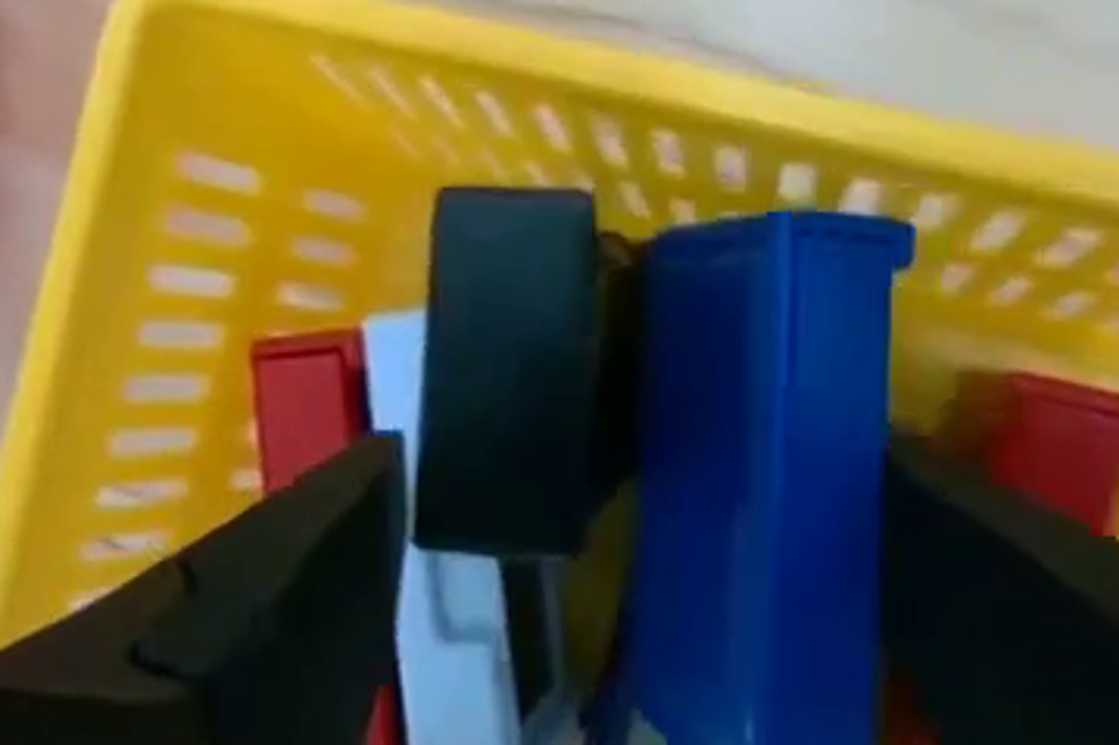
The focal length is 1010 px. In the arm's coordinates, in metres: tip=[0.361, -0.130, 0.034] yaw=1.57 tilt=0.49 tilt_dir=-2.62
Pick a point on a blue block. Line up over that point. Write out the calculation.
Blue block: at (768, 487)
Spot straight below the gripper: (641, 476)
Offset right in the image ≈ 0.014 m
Offset up in the image ≈ 0.001 m
Image right, in the arm's axes = (cos(yaw), sin(yaw)) = (cos(1.57), sin(1.57)) = (0.001, 1.000)
Image up, in the arm's axes = (-sin(yaw), cos(yaw)) = (-1.000, 0.001)
Move = offset right × image right + offset up × image up = 0.014 × (0.001, 1.000) + 0.001 × (-1.000, 0.001) = (-0.001, 0.014) m
New position = tip + move = (0.361, -0.130) + (-0.001, 0.014) = (0.360, -0.116) m
Length of the move = √((-0.001)² + 0.014²) = 0.014 m
Lined up before the move (within 0.02 m)? 0.014 < 0.02, so yes
